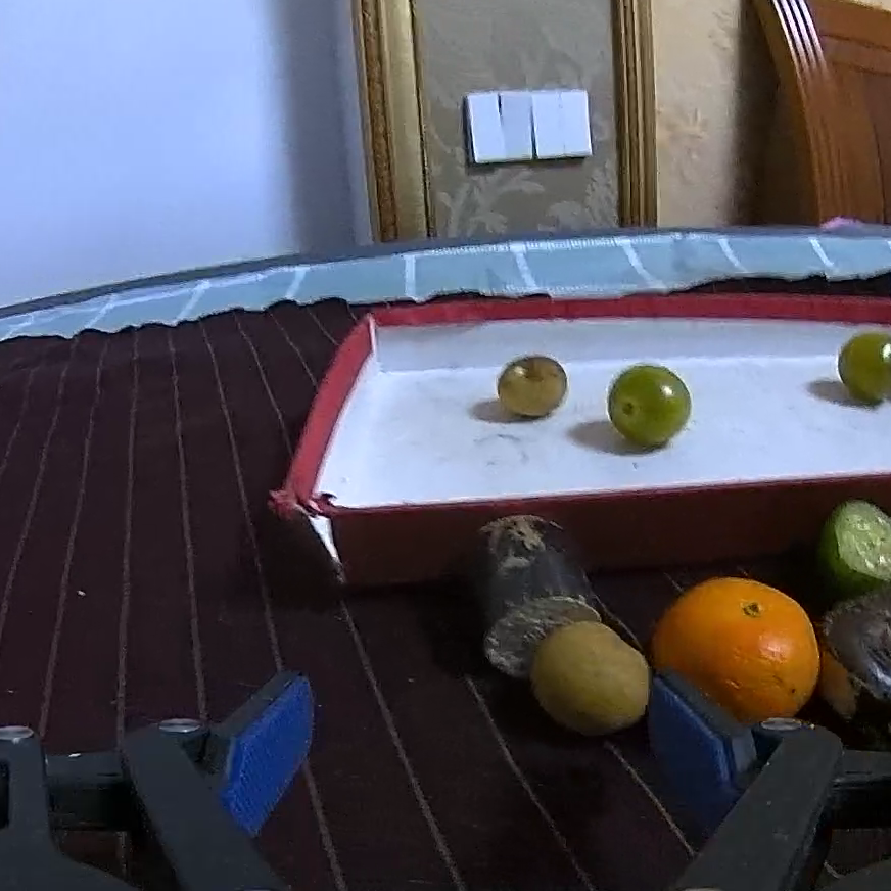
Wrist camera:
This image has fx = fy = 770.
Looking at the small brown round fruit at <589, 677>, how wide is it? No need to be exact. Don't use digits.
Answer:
thirty-one millimetres
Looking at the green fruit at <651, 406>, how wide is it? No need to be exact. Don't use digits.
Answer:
thirty-three millimetres
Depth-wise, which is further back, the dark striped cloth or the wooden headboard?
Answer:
the wooden headboard
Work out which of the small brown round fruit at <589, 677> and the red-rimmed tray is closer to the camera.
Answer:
the small brown round fruit
